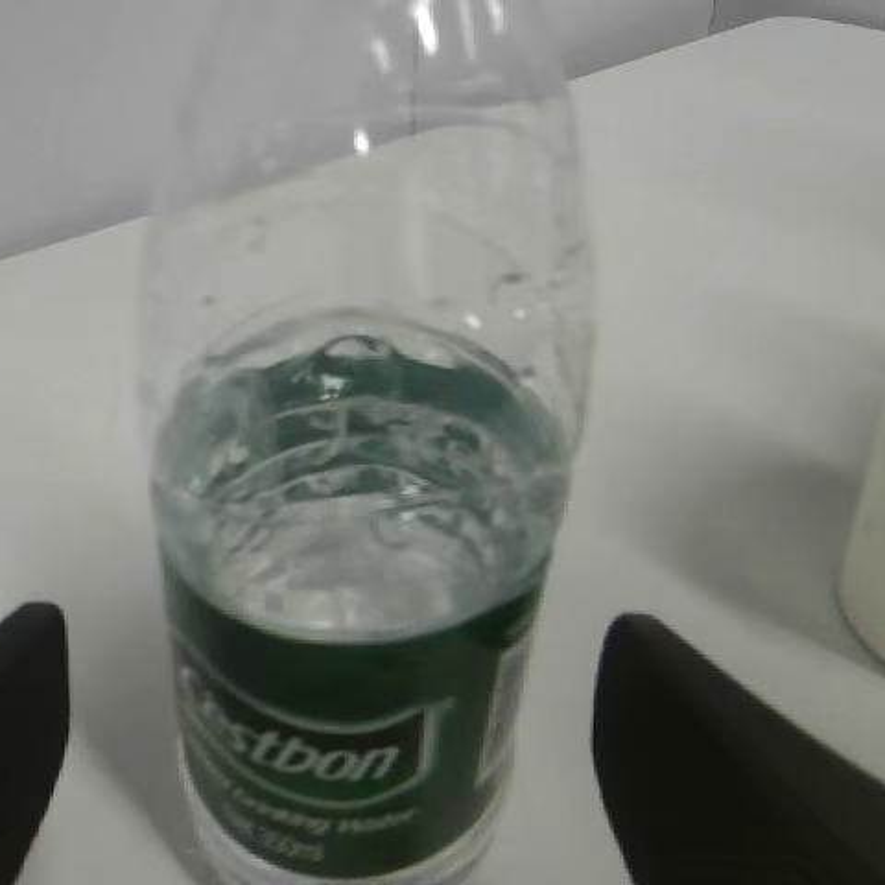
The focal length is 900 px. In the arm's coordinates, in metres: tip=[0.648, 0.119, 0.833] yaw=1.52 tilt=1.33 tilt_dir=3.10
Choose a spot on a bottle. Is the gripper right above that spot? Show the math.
Bottle: at (321, 701)
Spot straight below the gripper: (341, 651)
Error right in the image: about -0.002 m
Error up in the image: about -0.009 m
Image right, in the arm's axes = (cos(yaw), sin(yaw)) = (cos(1.52), sin(1.52)) = (0.051, 0.999)
Image up, in the arm's axes = (-sin(yaw), cos(yaw)) = (-0.999, 0.051)
Move = error right * image right + error up * image up = -0.002 * (0.051, 0.999) + (-0.009) * (-0.999, 0.051) = (0.009, -0.002) m
Target = tip + move = (0.648, 0.119) + (0.009, -0.002) = (0.657, 0.117) m
Length of the move = sqrt(0.009^2 + (-0.002)^2) = 0.009 m
Lined up (within 0.02 m)? 0.009 < 0.02, so yes
